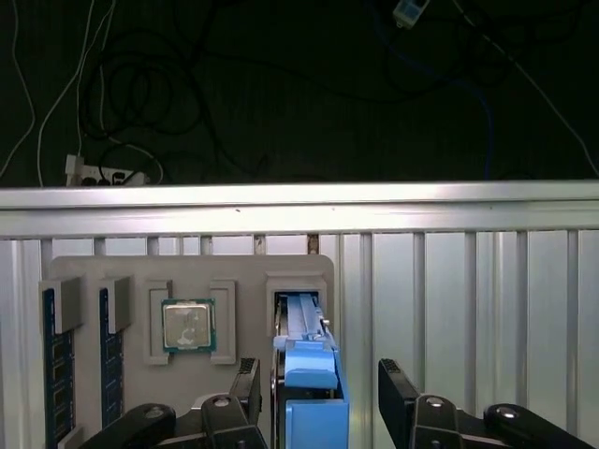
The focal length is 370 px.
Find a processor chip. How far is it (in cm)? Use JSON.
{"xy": [189, 325], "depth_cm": 25.6}
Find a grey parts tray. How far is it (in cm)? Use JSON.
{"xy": [187, 275], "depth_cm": 26.7}
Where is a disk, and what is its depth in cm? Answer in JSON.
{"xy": [309, 402], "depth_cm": 12.0}
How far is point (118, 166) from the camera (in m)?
1.103
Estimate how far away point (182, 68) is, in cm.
109.4
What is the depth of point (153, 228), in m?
0.274
